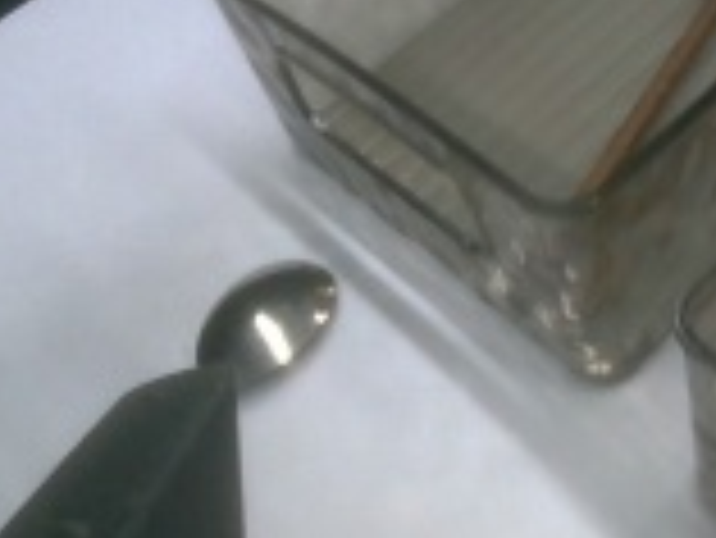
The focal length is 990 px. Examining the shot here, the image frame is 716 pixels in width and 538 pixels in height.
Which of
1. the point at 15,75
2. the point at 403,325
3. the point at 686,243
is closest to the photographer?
the point at 686,243

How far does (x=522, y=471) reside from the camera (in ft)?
0.818

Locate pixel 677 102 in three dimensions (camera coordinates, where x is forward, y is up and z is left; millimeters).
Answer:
(297, 50, -96)

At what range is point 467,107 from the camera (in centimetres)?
32.7

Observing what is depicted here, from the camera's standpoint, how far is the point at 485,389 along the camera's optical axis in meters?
0.266

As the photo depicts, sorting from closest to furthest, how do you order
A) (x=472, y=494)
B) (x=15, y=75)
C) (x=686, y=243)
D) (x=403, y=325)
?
(x=686, y=243) → (x=472, y=494) → (x=403, y=325) → (x=15, y=75)

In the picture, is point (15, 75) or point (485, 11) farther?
point (15, 75)

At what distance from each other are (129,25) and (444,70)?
141mm

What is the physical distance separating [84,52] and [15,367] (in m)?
0.143

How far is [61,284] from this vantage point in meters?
0.339

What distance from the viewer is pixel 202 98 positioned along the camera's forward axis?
0.371m

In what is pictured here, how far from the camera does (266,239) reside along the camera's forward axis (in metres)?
0.323

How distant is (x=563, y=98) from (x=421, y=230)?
0.239 ft

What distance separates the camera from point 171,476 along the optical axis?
0.077m

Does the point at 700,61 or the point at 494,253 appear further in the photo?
the point at 700,61

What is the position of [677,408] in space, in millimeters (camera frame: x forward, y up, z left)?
(246, -35, -82)

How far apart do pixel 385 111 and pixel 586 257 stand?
0.060m

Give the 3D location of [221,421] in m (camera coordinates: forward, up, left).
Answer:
(0.088, -0.014, 0.012)

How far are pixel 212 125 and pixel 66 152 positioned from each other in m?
0.058

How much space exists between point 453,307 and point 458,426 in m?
0.038

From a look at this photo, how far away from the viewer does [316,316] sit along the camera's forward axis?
0.297m

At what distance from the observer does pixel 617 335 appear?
0.781 feet

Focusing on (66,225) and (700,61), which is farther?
(66,225)
